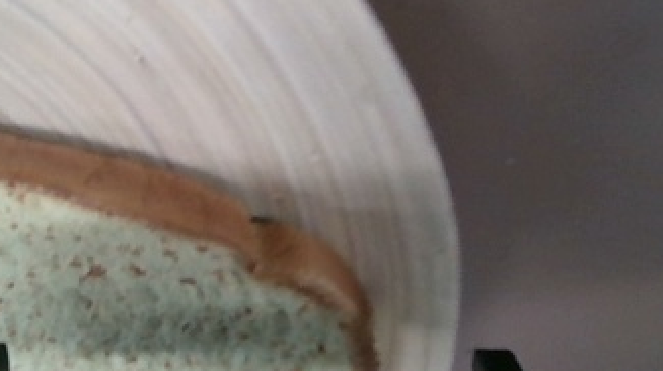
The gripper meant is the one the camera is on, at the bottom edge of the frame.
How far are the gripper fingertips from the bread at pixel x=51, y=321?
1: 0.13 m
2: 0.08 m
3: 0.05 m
3
